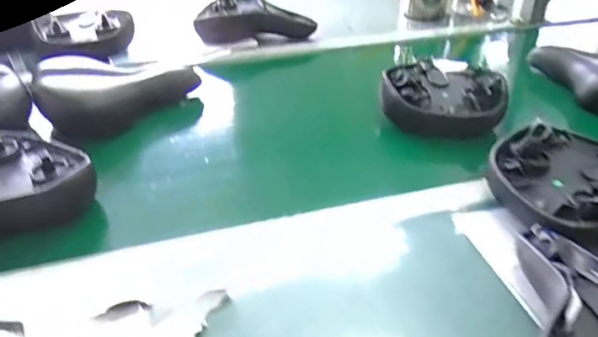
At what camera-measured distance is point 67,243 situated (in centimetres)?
62.0

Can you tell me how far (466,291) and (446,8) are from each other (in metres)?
0.955

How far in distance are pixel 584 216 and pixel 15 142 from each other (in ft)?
2.160

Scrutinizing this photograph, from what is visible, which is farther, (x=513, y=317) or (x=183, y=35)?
(x=183, y=35)

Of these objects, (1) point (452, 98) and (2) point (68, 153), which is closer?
(2) point (68, 153)

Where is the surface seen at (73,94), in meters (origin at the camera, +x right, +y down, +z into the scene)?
(-0.324, -0.106, 0.730)

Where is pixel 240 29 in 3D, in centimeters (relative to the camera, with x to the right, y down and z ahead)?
(-12.7, -30.1, 109.8)

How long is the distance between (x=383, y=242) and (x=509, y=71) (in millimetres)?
941

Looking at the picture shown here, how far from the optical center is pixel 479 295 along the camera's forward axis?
1.627ft

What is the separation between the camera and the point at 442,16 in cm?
122.4

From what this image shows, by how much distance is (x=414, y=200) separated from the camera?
25.10 inches

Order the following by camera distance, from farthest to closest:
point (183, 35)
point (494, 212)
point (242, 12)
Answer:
point (183, 35)
point (242, 12)
point (494, 212)

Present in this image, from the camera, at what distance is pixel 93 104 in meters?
0.748

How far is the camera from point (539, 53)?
94.6 centimetres

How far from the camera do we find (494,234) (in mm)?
561

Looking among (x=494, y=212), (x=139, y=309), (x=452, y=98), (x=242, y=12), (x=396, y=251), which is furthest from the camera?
(x=242, y=12)

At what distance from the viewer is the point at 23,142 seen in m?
0.653

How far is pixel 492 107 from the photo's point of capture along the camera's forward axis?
733 mm

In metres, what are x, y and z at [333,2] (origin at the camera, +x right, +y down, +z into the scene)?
(0.139, -0.662, 2.022)

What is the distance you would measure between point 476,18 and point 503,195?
2.711ft

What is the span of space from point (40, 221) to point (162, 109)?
302 mm

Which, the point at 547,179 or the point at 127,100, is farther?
the point at 127,100

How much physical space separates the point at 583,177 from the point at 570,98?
15.13 inches
